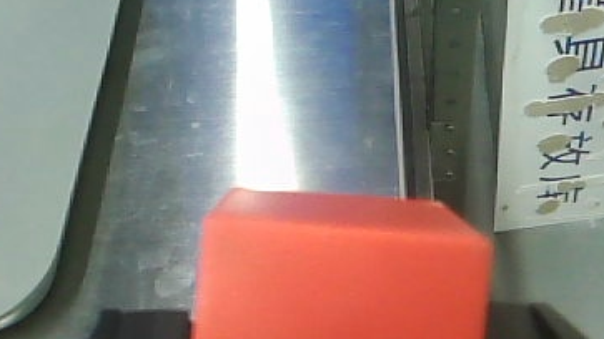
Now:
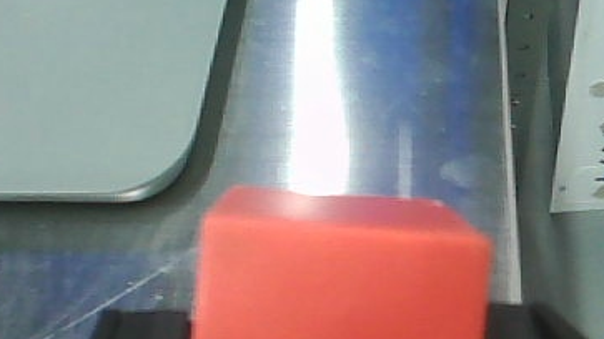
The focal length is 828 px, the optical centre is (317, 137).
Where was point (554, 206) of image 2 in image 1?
[498, 226]
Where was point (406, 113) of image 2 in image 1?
hidden
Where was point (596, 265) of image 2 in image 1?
[543, 282]
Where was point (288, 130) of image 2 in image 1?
[168, 235]
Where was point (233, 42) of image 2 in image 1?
[111, 133]
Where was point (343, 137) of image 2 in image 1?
hidden
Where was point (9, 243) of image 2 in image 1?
out of view
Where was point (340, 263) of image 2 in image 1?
moved
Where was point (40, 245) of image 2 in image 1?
out of view
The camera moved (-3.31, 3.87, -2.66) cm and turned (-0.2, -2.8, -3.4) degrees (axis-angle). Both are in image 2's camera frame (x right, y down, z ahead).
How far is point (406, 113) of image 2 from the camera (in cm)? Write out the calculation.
In image 1: hidden, so can't triangulate
Depth ≈ 36.4 cm
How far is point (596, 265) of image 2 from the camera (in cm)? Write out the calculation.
In image 1: (543, 282)
Lens distortion: small
Corrected for the turn = (543, 282) rotated by (0.2, 2.8, 3.4) degrees = (578, 296)
Shift in y = 296 - 265 = 31 px
Pixels from centre = 296 - 137 = 159 px
Depth = (focal length × move down - pixels from centre × move ahead) / shift = (828 × 3.87 - 159 × (-2.66)) / 31 = (3204.36 - (-422.94)) / 31 = 3627.3 / 31 = 117.0 cm
